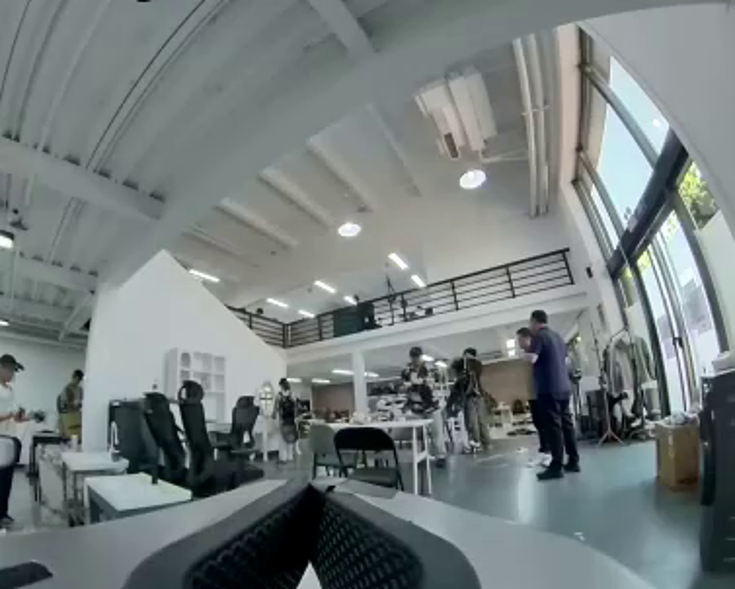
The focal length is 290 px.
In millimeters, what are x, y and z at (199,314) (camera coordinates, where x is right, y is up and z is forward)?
(-2575, -276, 4094)

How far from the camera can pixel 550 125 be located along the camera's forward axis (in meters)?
4.173

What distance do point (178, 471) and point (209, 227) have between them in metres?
6.322

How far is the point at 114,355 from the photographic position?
2473 mm

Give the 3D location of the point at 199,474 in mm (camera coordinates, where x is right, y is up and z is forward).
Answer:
(-1075, -1185, 1523)

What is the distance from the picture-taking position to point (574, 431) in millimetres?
2534

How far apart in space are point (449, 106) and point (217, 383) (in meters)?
5.545

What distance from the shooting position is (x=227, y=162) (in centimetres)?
152.3

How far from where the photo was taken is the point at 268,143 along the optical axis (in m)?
1.444

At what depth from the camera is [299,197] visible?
6.500m

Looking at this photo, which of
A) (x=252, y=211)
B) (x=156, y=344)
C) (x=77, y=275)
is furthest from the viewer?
(x=252, y=211)

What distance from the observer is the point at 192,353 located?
3.691 metres

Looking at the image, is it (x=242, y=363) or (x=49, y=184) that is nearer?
(x=49, y=184)

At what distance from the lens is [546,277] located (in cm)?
575.5

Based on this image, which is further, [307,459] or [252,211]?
[252,211]

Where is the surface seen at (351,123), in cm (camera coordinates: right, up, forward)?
(-19.6, 306.7, 504.9)

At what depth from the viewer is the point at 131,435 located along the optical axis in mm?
1942

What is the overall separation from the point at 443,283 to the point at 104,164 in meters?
6.208

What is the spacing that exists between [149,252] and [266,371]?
3.660 m

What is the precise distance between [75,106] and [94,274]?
2334 millimetres

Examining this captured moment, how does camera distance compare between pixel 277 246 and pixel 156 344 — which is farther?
pixel 277 246

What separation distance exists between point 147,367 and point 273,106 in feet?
10.669

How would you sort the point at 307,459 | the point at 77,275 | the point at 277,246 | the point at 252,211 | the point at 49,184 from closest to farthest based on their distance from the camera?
the point at 49,184 < the point at 77,275 < the point at 307,459 < the point at 252,211 < the point at 277,246
